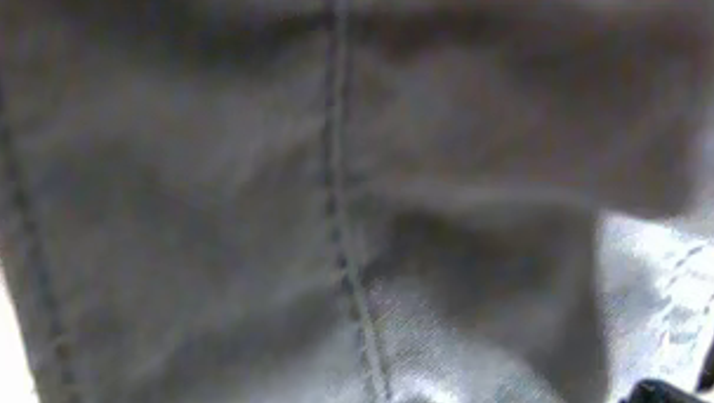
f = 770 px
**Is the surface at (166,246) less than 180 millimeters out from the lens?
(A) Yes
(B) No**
A

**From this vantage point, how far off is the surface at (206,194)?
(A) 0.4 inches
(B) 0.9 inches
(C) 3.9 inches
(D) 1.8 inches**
C

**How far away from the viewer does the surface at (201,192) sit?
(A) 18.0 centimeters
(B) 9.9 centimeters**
B

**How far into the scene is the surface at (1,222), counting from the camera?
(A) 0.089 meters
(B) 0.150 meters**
A

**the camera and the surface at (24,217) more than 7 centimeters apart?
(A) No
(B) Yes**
B

